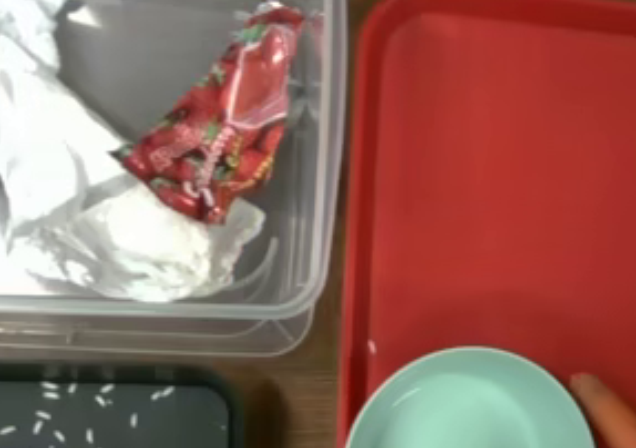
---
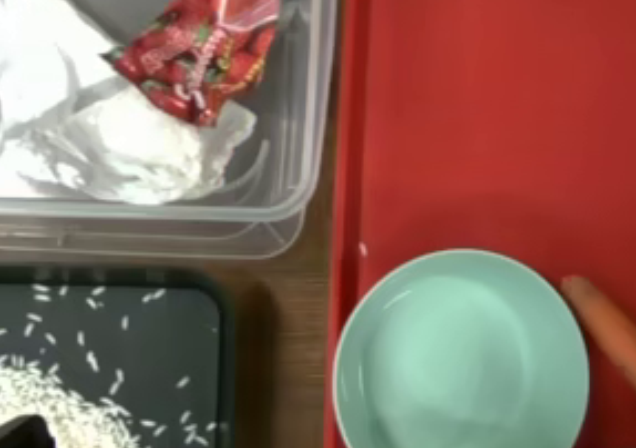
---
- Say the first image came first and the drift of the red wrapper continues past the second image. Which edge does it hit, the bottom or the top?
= the top
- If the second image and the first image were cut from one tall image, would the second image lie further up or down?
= down
